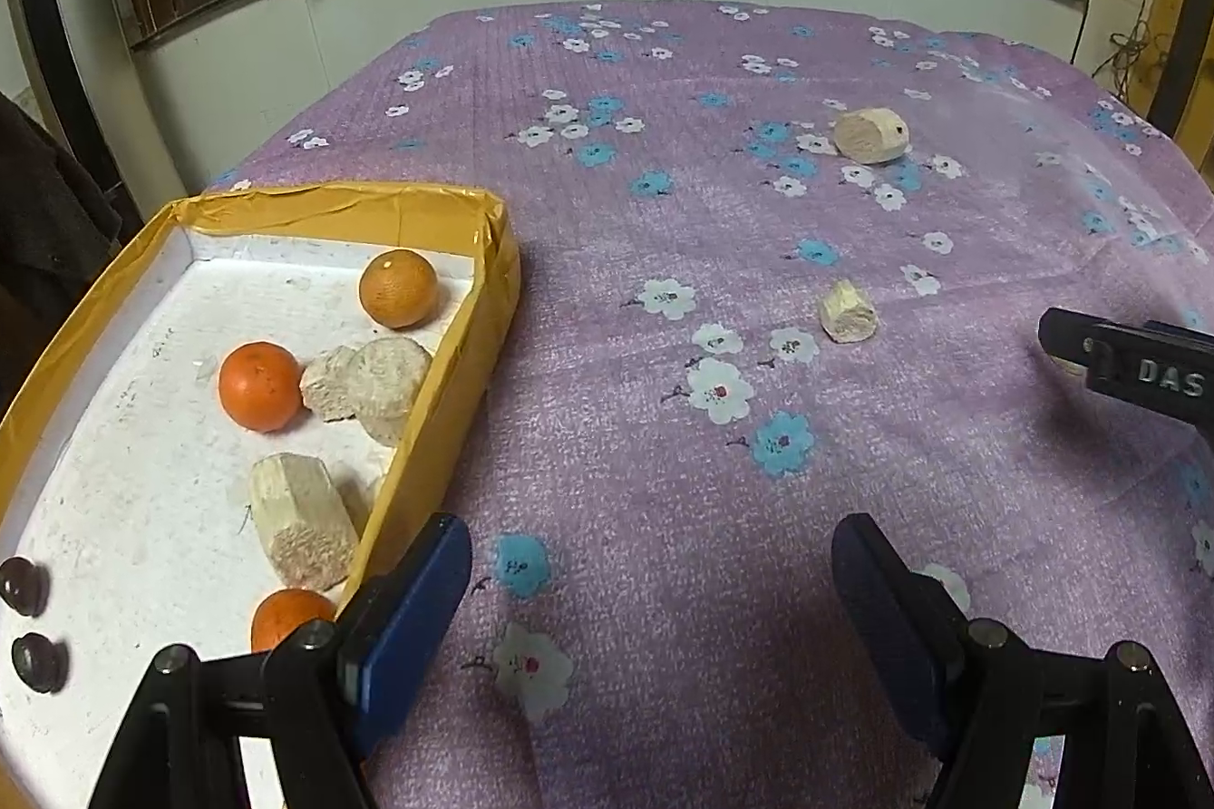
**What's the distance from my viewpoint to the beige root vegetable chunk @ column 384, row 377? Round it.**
16 centimetres

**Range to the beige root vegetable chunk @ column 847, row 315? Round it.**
19 centimetres

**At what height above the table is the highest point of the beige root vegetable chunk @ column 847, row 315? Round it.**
2 centimetres

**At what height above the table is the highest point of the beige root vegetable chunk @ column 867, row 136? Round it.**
3 centimetres

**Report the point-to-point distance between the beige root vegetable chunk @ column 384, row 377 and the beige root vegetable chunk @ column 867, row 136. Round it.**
27 centimetres

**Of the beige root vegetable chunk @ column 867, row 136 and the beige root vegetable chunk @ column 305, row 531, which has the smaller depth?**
the beige root vegetable chunk @ column 305, row 531

